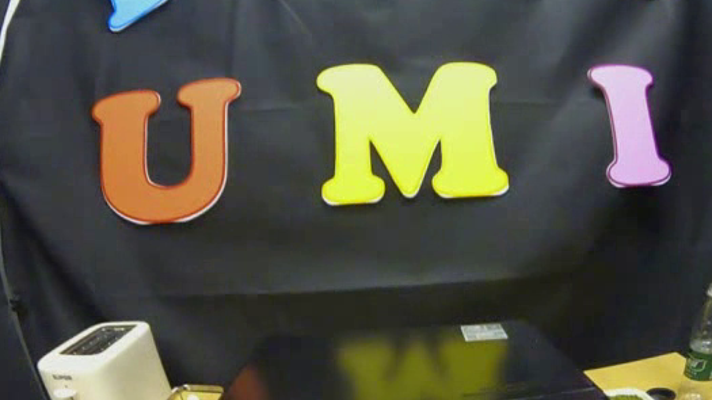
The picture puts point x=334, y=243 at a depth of 74 cm.
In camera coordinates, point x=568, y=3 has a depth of 72 cm.
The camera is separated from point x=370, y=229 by 74 cm.
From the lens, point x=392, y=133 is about 75 cm away.
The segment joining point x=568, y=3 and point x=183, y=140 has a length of 80 cm.
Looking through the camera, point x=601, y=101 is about 72 cm away.
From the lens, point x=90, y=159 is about 72 cm away.
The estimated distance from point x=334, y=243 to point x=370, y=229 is 7 cm.
